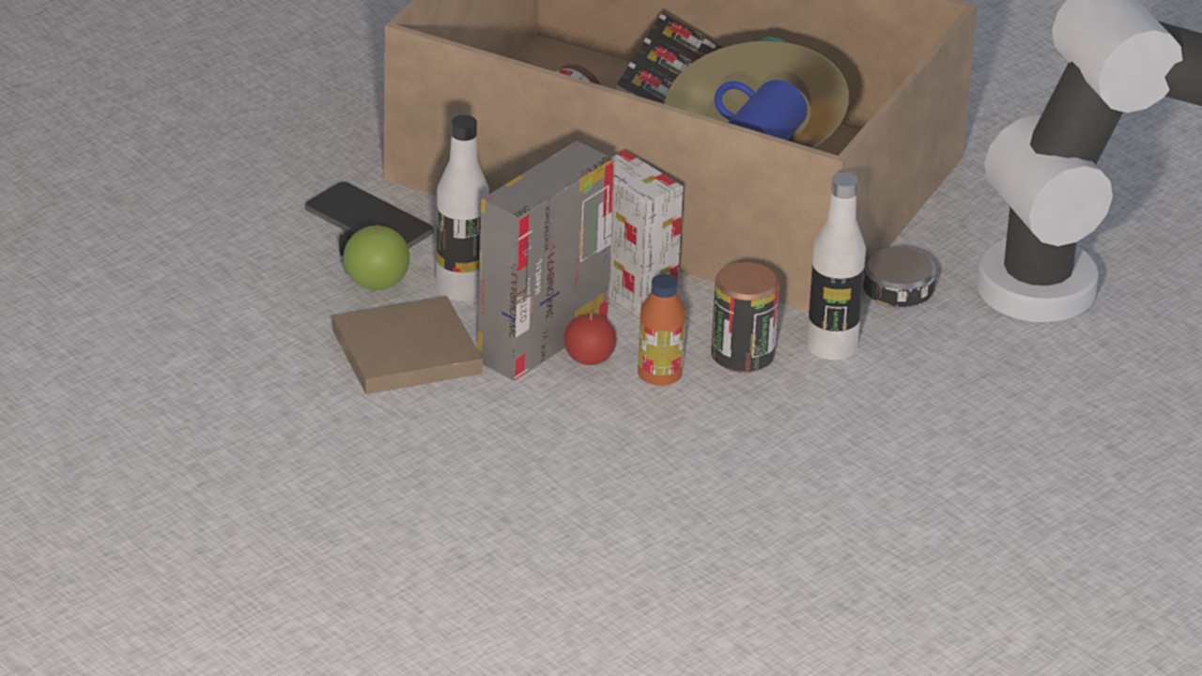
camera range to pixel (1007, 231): 5.3 m
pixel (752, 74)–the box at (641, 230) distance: 0.3 m
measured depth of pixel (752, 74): 5.5 m
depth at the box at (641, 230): 5.2 m
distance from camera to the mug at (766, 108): 5.3 m
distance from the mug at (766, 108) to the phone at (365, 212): 0.5 m
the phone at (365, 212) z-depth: 5.4 m
